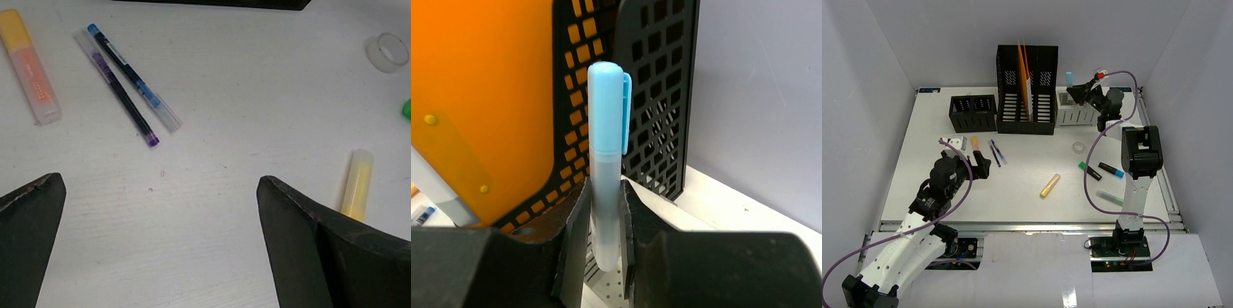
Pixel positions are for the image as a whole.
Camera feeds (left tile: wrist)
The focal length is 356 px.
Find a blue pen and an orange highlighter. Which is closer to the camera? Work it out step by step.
Blue pen: pixel (127, 71), depth ≈ 36.0 cm
Orange highlighter: pixel (28, 76), depth ≈ 32.5 cm
Compare the depths: 32.5 < 36.0
Closer to the camera: orange highlighter
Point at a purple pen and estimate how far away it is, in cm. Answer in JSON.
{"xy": [120, 98], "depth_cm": 35.2}
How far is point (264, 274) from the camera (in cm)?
33.7
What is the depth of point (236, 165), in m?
0.367
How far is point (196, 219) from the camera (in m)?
0.337
